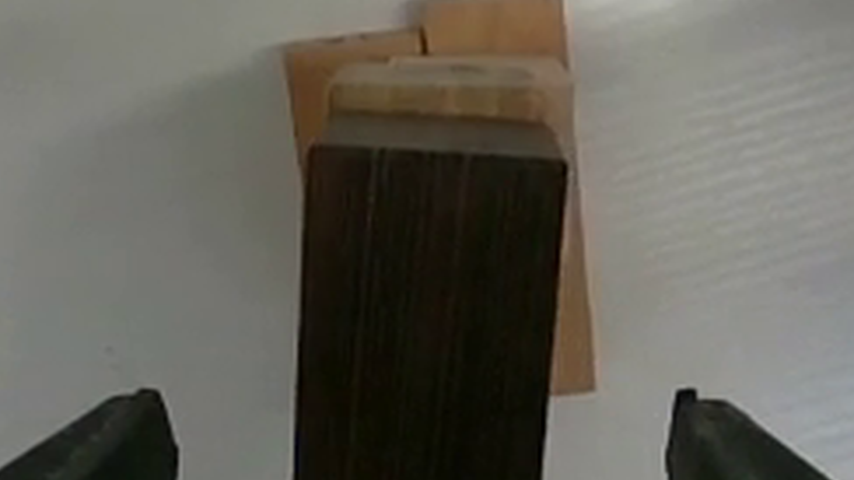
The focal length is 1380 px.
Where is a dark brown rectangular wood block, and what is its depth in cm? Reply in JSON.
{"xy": [435, 215], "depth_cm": 15.6}
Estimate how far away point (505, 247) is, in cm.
15.7
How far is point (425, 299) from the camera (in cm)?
15.8
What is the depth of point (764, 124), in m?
0.256
